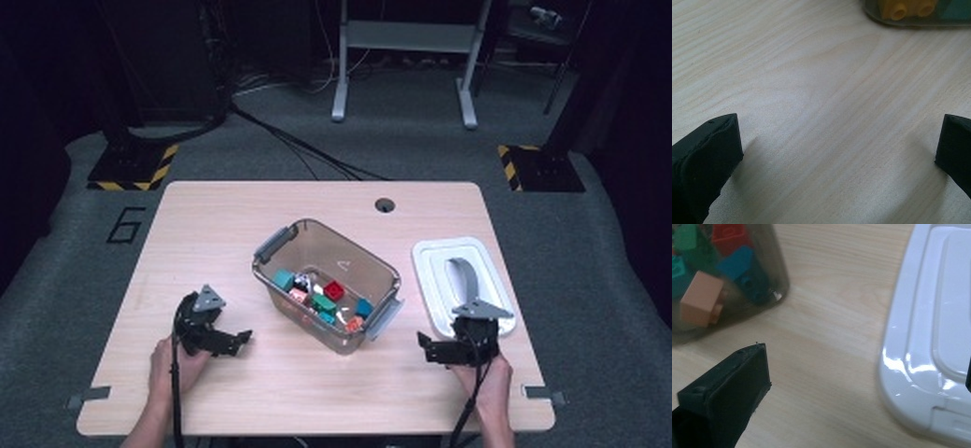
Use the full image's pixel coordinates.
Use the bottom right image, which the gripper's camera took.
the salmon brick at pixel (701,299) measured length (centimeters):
4.8
